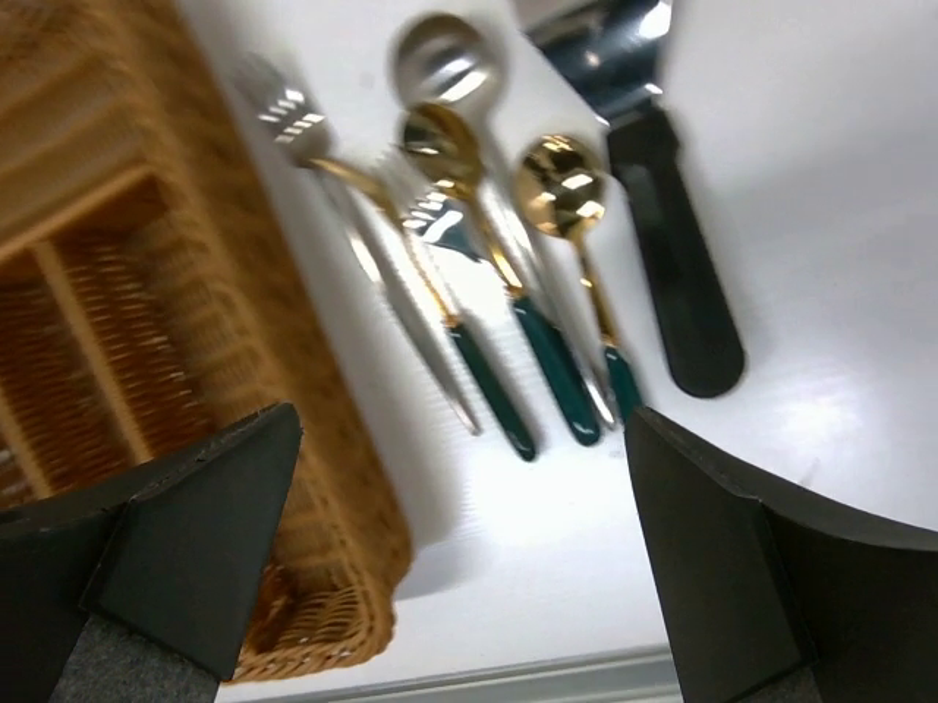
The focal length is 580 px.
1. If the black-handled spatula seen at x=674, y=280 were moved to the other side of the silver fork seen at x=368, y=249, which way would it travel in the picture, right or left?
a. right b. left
b
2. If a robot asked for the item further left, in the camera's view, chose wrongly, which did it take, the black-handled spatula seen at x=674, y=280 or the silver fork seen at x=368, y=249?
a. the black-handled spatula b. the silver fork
a
